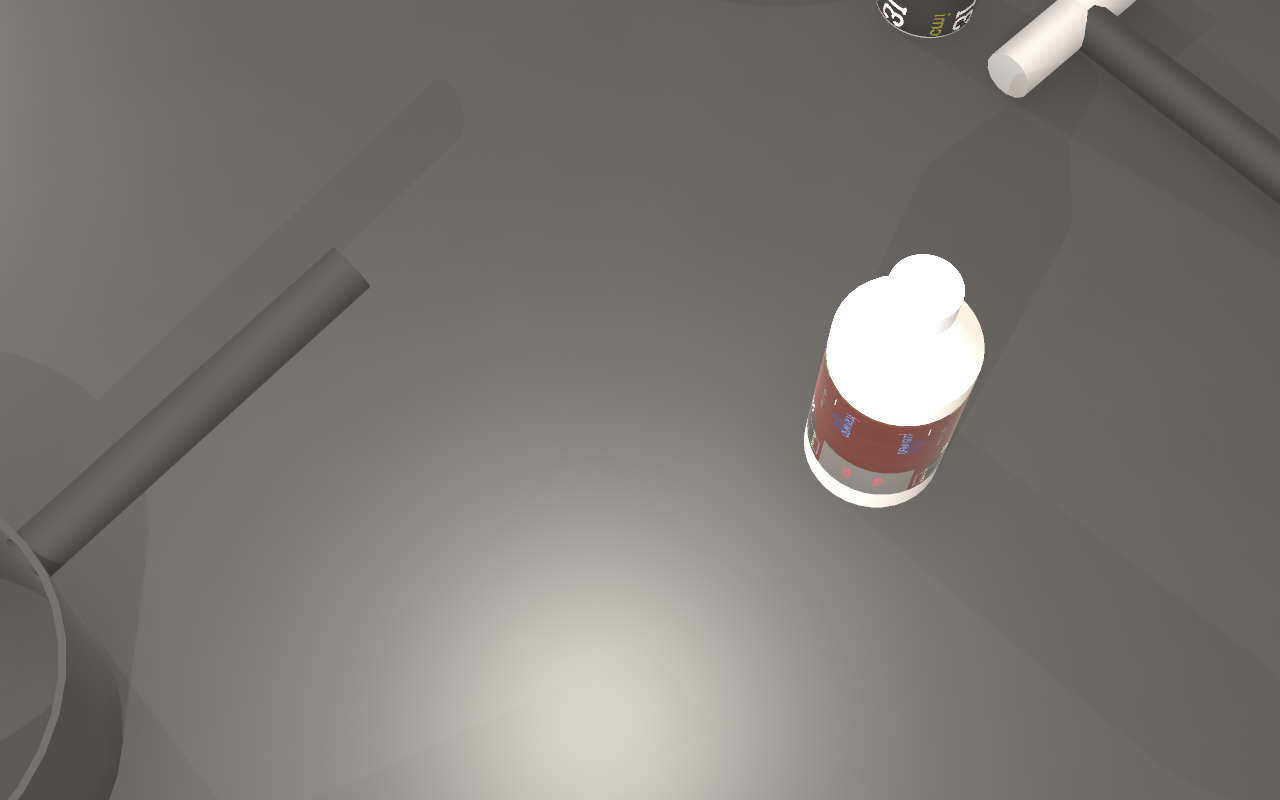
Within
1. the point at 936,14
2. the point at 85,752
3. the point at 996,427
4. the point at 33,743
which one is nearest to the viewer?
the point at 85,752

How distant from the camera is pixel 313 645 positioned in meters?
0.745

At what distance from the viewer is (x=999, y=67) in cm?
87.2

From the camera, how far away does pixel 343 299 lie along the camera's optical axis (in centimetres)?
68.8

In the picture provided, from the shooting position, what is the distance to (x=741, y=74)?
88.4 cm

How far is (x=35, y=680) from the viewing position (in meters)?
0.731

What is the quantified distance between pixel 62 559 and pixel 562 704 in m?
0.215

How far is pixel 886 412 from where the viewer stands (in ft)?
2.274

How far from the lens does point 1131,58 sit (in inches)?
34.08

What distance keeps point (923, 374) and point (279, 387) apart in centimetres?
30.6

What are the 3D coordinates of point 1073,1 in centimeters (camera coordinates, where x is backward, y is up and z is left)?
(-87.7, 20.5, -22.3)

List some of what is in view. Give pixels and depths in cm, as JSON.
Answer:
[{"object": "bottle", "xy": [893, 383], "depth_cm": 68.3}]

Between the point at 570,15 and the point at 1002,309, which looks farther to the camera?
the point at 570,15

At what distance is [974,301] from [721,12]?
0.690 feet

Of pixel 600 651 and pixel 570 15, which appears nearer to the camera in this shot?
pixel 600 651

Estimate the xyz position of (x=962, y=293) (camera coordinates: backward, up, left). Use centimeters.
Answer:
(-66.1, 4.1, -12.5)

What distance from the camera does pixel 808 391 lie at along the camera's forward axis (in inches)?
31.68

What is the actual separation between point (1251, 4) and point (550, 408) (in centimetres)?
44.1
